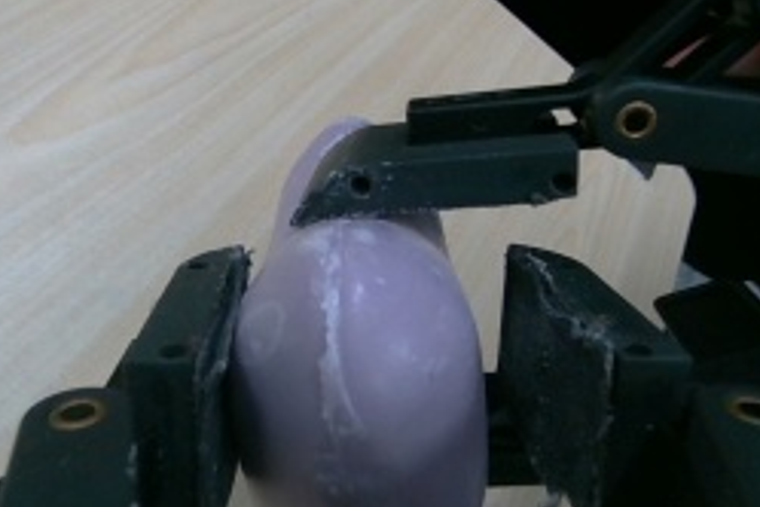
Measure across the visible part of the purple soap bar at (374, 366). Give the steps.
Real span ≈ 2.9 cm
Opposite edges: (234, 379), (478, 358)
Span in the image = √((478 - 234)² + (379 - 358)²) = 245 px
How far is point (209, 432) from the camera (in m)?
0.07
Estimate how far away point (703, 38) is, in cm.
9.6
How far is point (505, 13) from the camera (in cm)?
39.7
